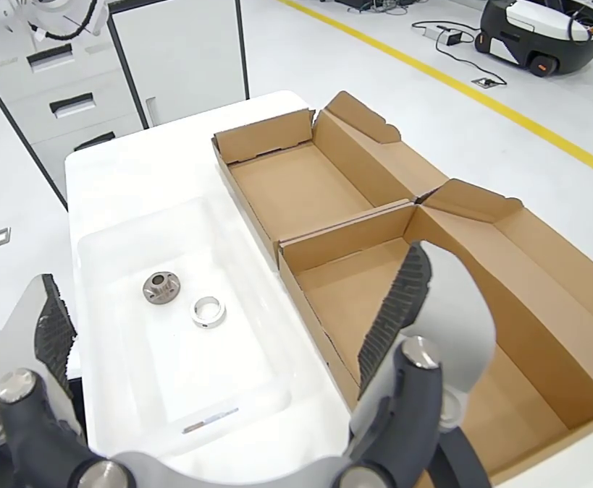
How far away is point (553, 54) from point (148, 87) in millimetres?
2485

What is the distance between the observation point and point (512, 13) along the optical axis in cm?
232.8

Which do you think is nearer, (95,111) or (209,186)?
(209,186)

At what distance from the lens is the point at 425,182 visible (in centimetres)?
62.9

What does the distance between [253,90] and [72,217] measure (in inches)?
80.23

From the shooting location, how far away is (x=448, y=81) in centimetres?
235.5

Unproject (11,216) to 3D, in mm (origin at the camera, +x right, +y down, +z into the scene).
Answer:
(-1443, -144, 1554)

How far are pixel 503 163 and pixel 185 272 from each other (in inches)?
69.91

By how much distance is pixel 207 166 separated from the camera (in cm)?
70.0

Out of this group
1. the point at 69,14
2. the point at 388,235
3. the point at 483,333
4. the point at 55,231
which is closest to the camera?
the point at 483,333

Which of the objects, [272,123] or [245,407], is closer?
[245,407]

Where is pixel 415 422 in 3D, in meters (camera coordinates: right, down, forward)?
(0.023, 0.035, 0.070)

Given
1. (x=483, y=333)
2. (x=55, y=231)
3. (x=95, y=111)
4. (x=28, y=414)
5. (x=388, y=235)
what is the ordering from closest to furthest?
(x=28, y=414)
(x=483, y=333)
(x=388, y=235)
(x=95, y=111)
(x=55, y=231)

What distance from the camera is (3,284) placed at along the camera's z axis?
1.284 m

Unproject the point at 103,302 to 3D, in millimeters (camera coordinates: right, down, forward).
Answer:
(-291, 87, 483)

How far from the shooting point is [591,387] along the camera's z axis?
36.3cm

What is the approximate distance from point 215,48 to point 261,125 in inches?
20.80

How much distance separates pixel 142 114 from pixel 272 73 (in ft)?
5.597

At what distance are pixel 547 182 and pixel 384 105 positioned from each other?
95.5 centimetres

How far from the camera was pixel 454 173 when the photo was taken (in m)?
1.769

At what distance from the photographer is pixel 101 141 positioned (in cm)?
105.1

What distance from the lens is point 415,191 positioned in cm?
55.7

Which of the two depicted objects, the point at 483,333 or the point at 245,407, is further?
the point at 245,407
